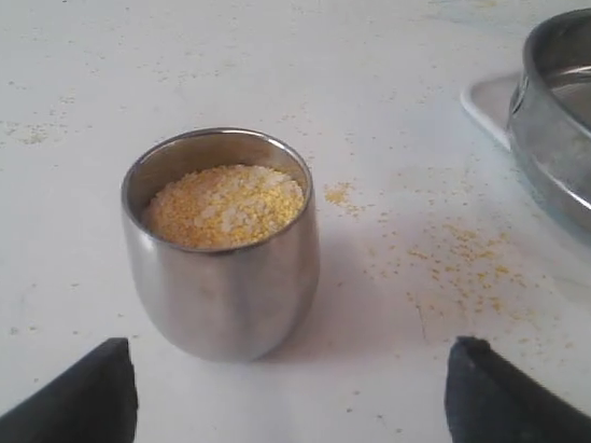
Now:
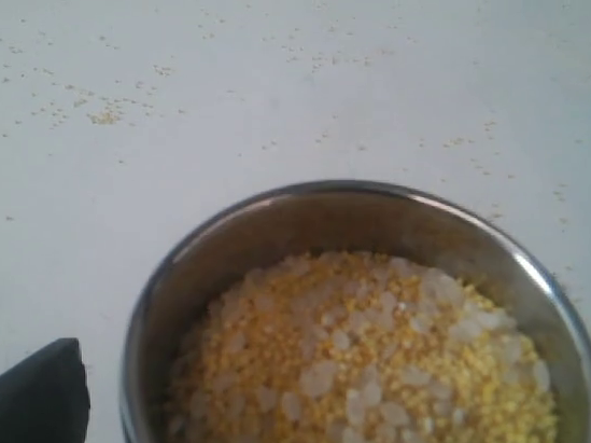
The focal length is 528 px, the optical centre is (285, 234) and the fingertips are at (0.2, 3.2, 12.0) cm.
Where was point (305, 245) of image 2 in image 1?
[192, 168]
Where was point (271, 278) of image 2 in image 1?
[179, 184]
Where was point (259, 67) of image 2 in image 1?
[139, 87]
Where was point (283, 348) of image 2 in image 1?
[190, 206]
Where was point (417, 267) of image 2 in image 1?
[248, 167]
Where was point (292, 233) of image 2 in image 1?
[184, 163]
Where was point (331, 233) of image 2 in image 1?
[203, 160]
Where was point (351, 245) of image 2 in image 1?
[215, 164]
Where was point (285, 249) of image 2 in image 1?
[183, 171]
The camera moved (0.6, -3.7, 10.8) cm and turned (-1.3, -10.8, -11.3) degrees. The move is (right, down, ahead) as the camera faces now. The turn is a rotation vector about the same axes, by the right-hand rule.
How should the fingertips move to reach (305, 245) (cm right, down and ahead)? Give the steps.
Match in image 1: (192, 168)
Lens distortion: small
With the camera's turn undone = (192, 168) rotated by (1.3, 10.8, 11.3) degrees = (307, 150)
Shift in y = 150 − 245 = -95 px
Pixels from centre = 150 − 234 = -84 px
Depth = (focal length × move down − pixels from centre × move ahead) / shift = (528 × (-3.7) − (-84) × 10.8) / (-95) = (-1953.6 − (-907.2)) / (-95) = -1046.4 / (-95) = 11.0 cm
Right of the camera = (x − centre x) × depth / focal length = (305 − 285) × 11.0 / 528 = 0.4 cm
Down from the camera = (y − centre y) × depth / focal length = (245 − 234) × 11.0 / 528 = 0.2 cm
From the fingertips = (right, down, depth) − fingertips = (0.4, 0.2, 11.0) − (0.2, 3.2, 12.0) = (0.2, -3.0, -1.0) cm
Is that point where the fingertips would close? no
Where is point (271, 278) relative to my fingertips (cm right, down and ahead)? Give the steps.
Match in image 1: (179, 184)
Lens distortion: small
With the camera's turn undone = (179, 184) rotated by (1.3, 10.8, 11.3) degrees = (292, 163)
Shift in y = 163 − 278 = -115 px
Pixels from centre = 163 − 234 = -71 px
Depth = (focal length × move down − pixels from centre × move ahead) / shift = (528 × (-3.7) − (-71) × 10.8) / (-115) = (-1953.6 − (-766.8)) / (-115) = -1186.8 / (-115) = 10.3 cm
Right of the camera = (x − centre x) × depth / focal length = (271 − 285) × 10.3 / 528 = -0.3 cm
Down from the camera = (y − centre y) × depth / focal length = (278 − 234) × 10.3 / 528 = 0.9 cm
From the fingertips = (right, down, depth) − fingertips = (-0.3, 0.9, 10.3) − (0.2, 3.2, 12.0) = (-0.5, -2.3, -1.7) cm
Is that point where the fingertips would close? no
